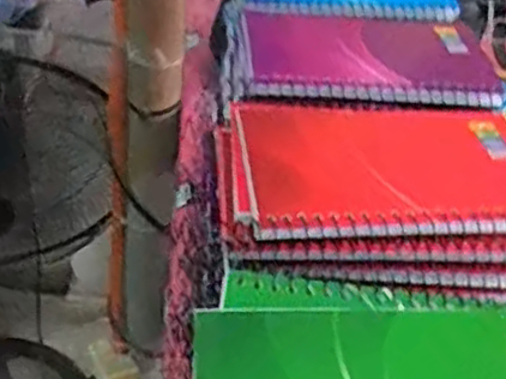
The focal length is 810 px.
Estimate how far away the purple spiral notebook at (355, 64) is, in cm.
44.1
